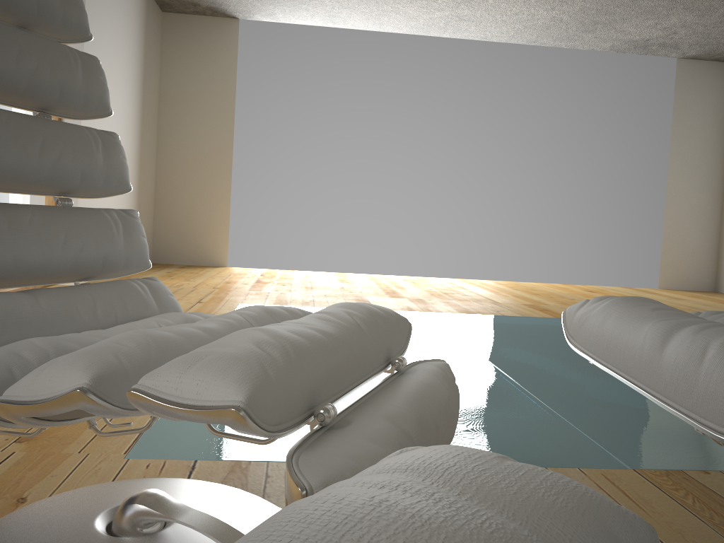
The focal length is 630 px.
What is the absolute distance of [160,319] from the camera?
1003mm

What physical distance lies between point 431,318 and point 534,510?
339 cm

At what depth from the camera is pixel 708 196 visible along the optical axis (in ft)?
22.1

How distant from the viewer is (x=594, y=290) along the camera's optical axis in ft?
20.0

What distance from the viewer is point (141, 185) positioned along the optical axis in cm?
564

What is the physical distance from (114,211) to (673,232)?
673cm

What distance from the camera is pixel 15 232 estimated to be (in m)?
0.92

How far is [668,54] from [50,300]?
22.9ft

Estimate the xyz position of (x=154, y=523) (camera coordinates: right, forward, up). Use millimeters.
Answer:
(-302, 911, -394)

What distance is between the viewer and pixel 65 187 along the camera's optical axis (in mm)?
1103

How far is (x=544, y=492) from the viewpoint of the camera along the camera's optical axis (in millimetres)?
221

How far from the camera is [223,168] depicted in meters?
6.22

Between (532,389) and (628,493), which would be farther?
(532,389)

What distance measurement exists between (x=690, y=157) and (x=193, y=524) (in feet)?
23.1

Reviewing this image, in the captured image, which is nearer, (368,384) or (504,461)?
(504,461)

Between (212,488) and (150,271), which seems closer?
(212,488)

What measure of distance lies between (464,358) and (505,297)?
8.38 ft

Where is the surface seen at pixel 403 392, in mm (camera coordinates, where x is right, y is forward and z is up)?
(54, 824, -184)

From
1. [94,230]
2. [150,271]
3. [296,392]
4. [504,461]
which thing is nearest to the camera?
[504,461]

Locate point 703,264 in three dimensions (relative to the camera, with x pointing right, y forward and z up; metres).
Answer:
(3.68, 6.76, -0.13)

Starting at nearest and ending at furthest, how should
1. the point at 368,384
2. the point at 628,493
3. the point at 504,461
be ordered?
the point at 504,461
the point at 628,493
the point at 368,384

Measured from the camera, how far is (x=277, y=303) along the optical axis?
3.81 meters

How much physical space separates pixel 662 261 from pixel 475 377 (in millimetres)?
5336
